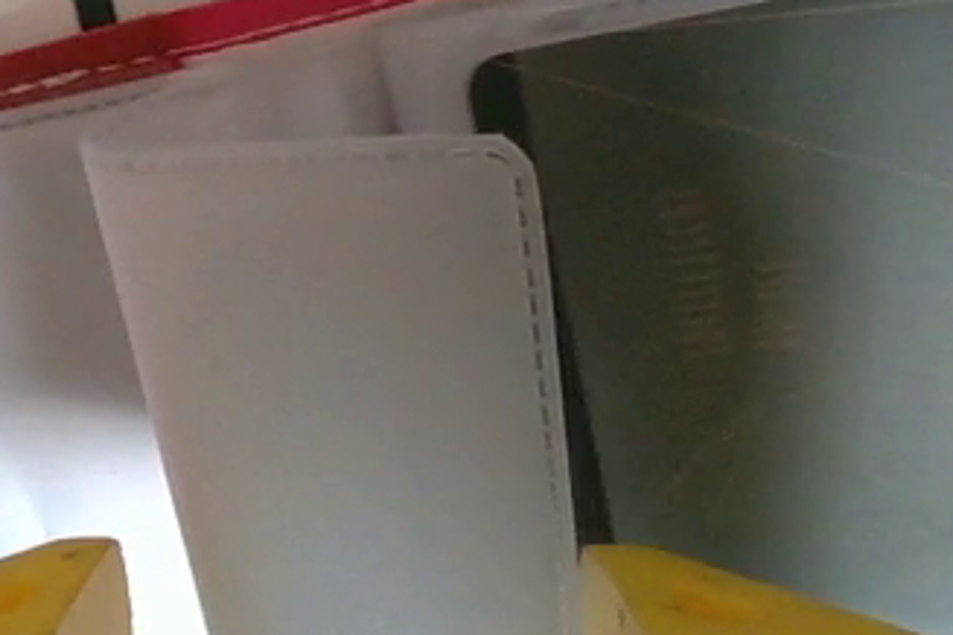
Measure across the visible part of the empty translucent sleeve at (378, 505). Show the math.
Actual size ≈ 3.2 cm
Edges: (180, 529), (568, 484)
Size in pixels = √((568 − 180)² + (529 − 484)²) = 391 px
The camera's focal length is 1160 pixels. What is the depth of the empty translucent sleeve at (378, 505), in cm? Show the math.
Depth = focal length × actual size ÷ size in pixels = 1160 × 3.2 ÷ 391 = 9.5 cm
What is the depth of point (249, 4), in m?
0.10
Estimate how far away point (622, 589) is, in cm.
8.1
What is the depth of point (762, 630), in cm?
7.5
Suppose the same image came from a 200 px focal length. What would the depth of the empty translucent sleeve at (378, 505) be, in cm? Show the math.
Depth = focal length × actual size ÷ size in pixels = 200 × 3.2 ÷ 391 = 1.6 cm
